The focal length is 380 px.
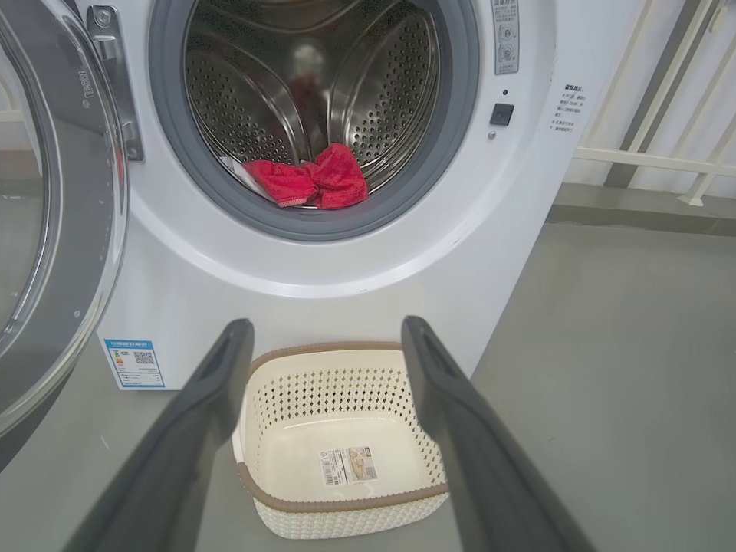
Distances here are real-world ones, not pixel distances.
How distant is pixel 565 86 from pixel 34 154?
0.487 meters

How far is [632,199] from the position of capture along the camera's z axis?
1611 millimetres

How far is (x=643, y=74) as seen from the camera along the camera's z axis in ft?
4.664

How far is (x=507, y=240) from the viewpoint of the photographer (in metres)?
0.508

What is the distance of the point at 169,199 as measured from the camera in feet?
1.376

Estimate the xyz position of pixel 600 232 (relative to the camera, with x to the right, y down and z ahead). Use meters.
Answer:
(0.843, -0.155, 1.452)

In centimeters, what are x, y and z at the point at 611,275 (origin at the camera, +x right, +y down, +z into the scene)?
(72.0, 0.1, 118.2)

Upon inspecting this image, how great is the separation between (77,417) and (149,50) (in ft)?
1.771

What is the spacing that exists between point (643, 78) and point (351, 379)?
1.567 metres

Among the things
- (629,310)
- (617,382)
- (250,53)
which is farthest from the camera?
(629,310)

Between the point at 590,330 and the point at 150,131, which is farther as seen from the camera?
the point at 590,330

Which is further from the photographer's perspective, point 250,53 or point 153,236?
point 250,53

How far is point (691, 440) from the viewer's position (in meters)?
0.696

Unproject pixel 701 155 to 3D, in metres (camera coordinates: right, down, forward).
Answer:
(1.305, -0.473, 1.576)

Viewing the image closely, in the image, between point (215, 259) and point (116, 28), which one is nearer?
point (116, 28)

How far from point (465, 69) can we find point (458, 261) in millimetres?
224

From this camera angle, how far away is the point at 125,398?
1.871ft

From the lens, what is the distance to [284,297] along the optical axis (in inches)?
19.78

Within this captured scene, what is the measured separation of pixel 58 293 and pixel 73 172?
0.301 feet

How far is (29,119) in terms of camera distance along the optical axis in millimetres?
238

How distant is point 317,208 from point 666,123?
5.305 ft

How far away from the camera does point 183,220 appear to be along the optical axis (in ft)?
1.433

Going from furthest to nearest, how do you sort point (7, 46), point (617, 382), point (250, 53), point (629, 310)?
point (629, 310) → point (617, 382) → point (250, 53) → point (7, 46)
